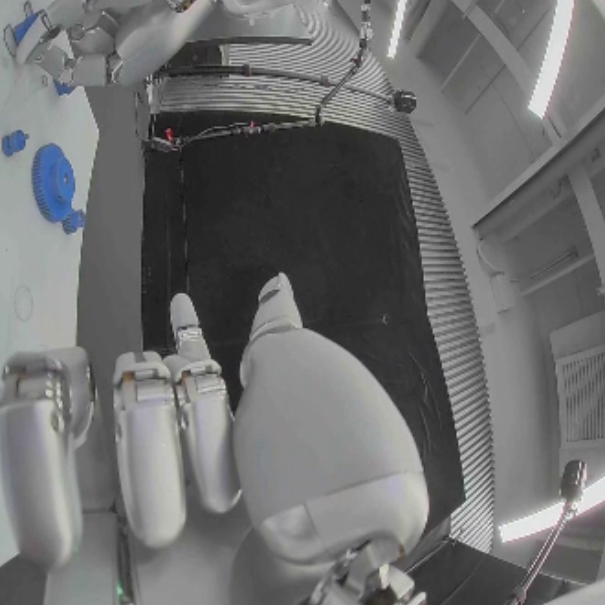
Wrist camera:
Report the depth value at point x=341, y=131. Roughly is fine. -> 120 cm.
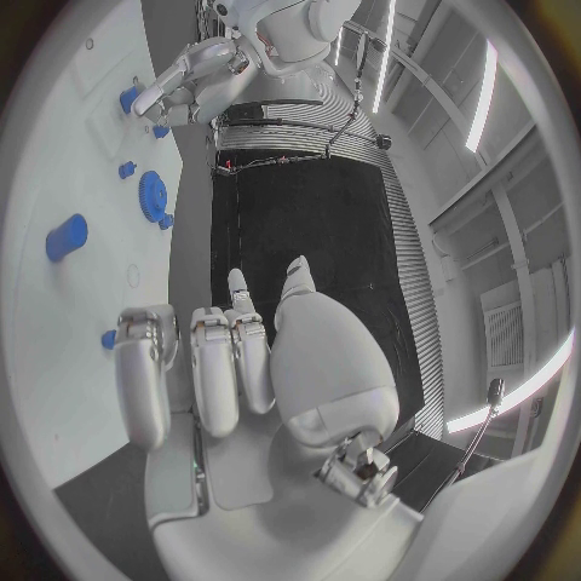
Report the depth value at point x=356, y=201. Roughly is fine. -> 108 cm.
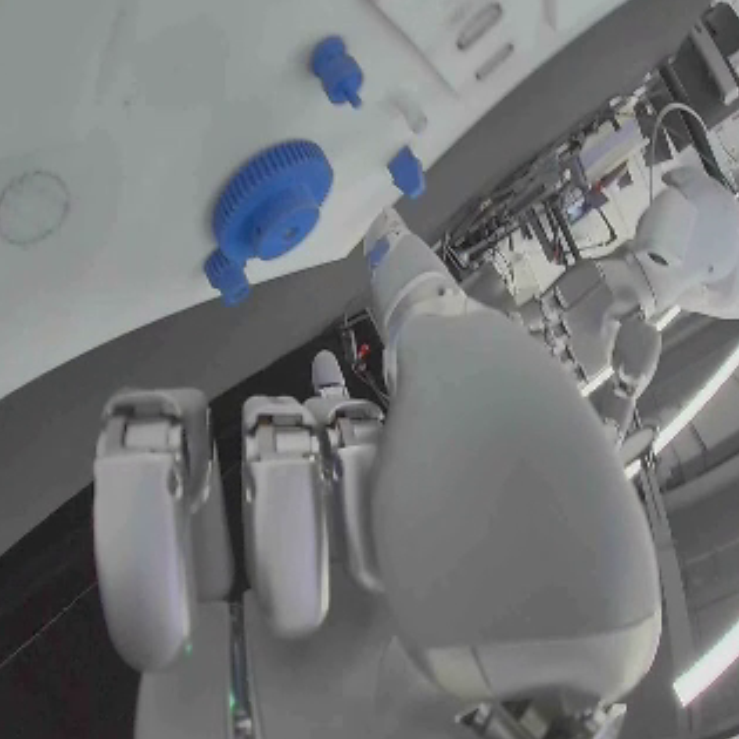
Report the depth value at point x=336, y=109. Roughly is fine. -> 12 cm.
